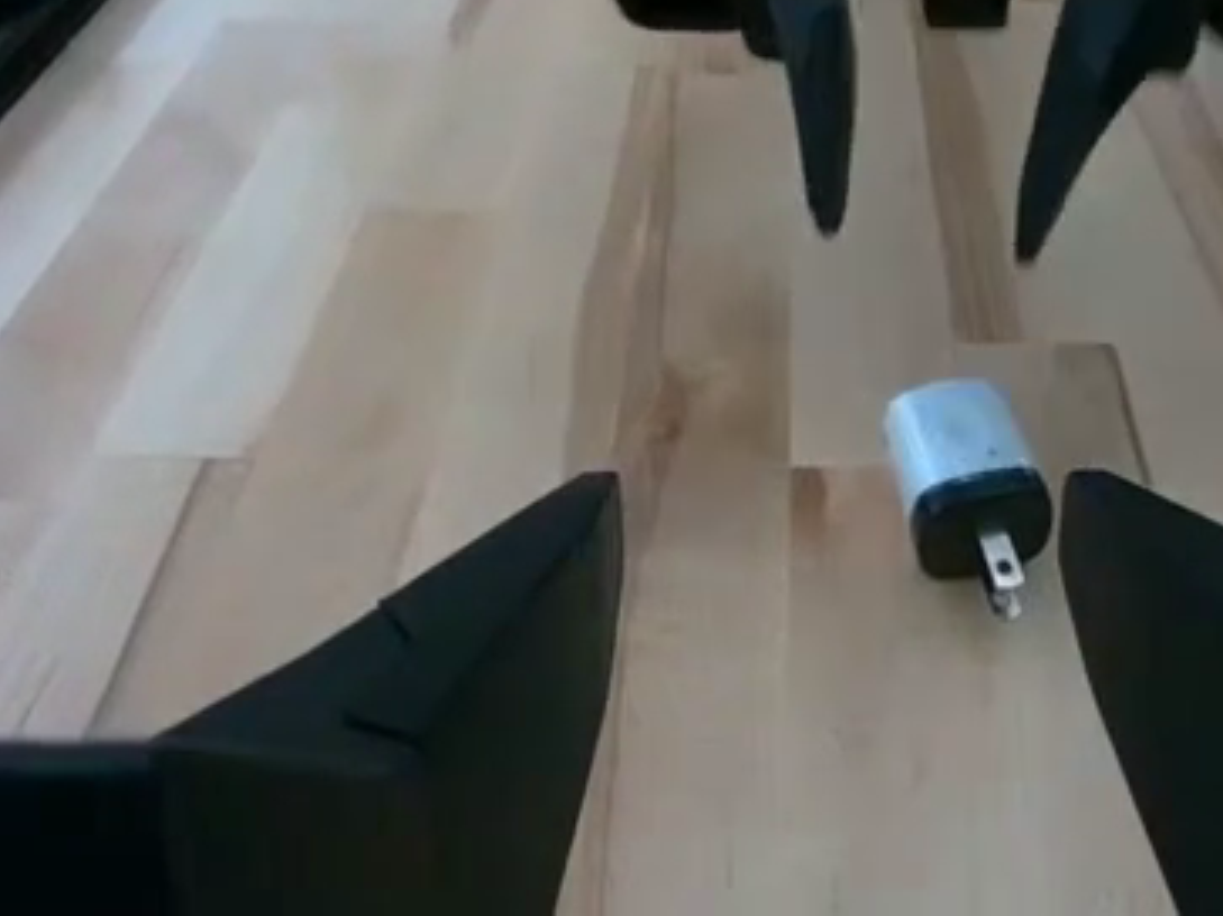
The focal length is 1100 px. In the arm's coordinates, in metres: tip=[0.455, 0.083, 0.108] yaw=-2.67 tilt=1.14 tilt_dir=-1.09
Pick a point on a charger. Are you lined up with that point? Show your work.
Charger: at (961, 479)
Going straight down, the gripper lands at: (817, 915)
Offset right in the image ~ 0.032 m
Offset up in the image ~ 0.074 m
Image right, in the arm's axes = (cos(yaw), sin(yaw)) = (cos(-2.67), sin(-2.67)) = (-0.891, -0.454)
Image up, in the arm's axes = (-sin(yaw), cos(yaw)) = (0.454, -0.891)
Move = offset right * image right + offset up * image up = 0.032 * (-0.891, -0.454) + 0.074 * (0.454, -0.891) = (0.005, -0.080) m
New position = tip + move = (0.455, 0.083) + (0.005, -0.080) = (0.460, 0.003) m
Length of the move = sqrt(0.005**2 + (-0.080)**2) = 0.080 m
Lined up (within 0.02 m)? 0.080 >= 0.02, so no
